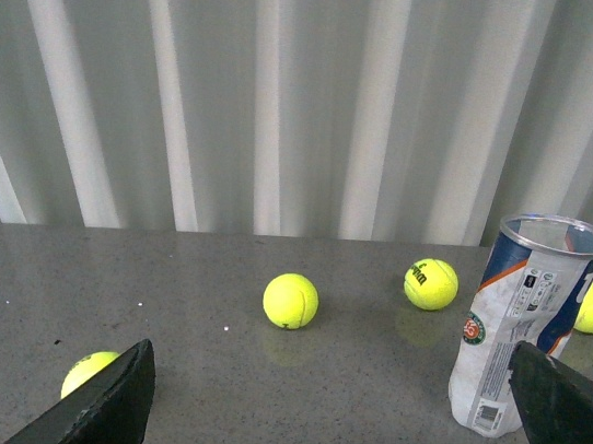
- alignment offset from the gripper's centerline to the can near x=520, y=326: 175 millimeters right; 143 millimeters down.
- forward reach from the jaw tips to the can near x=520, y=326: 198 millimeters.
